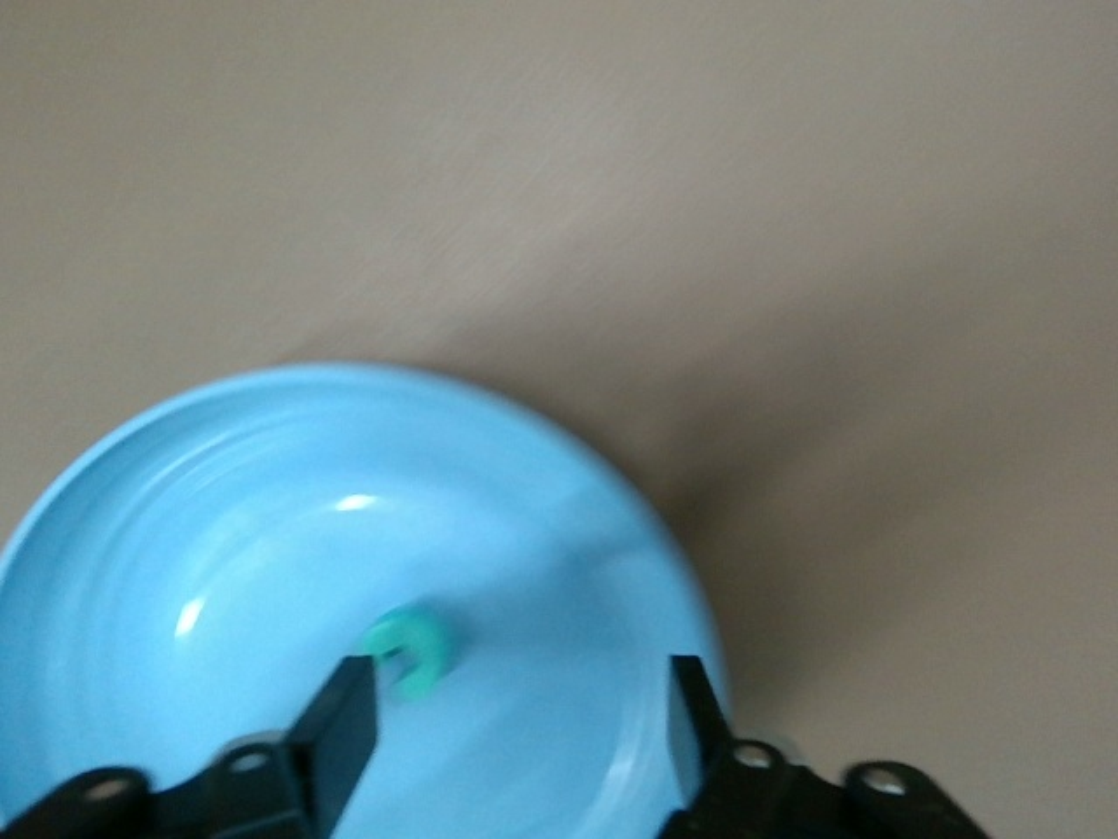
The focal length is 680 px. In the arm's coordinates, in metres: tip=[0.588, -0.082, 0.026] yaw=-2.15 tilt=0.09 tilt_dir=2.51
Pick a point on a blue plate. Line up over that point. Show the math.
Blue plate: pixel (158, 525)
Going straight down, the gripper lands at: (528, 628)
Gap right in the picture ≈ -0.100 m
Gap up in the picture ≈ 0.034 m
Picture right, in the arm's axes = (cos(yaw), sin(yaw)) = (cos(-2.15), sin(-2.15)) = (-0.547, -0.837)
Picture up, in the arm's axes = (-sin(yaw), cos(yaw)) = (0.837, -0.547)
Move = gap right × picture right + gap up × picture up = -0.100 × (-0.547, -0.837) + 0.034 × (0.837, -0.547) = (0.083, 0.065) m
Target = tip + move = (0.588, -0.082) + (0.083, 0.065) = (0.671, -0.017) m
Distance to move = √(0.083² + 0.065²) = 0.105 m
Already lined up (within 0.02 m)? 0.105 ≥ 0.02, so no
